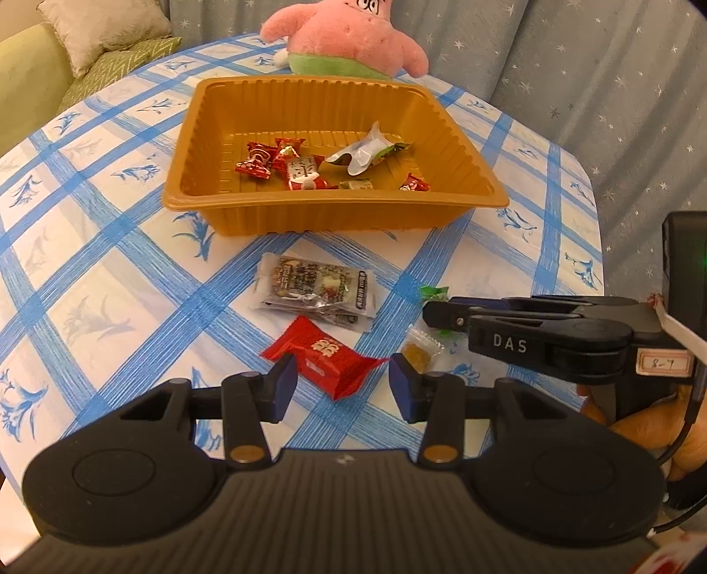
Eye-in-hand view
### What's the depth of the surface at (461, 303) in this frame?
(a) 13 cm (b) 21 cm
b

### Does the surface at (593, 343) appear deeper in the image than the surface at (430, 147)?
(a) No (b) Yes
a

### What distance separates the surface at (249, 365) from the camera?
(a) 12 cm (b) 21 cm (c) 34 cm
b

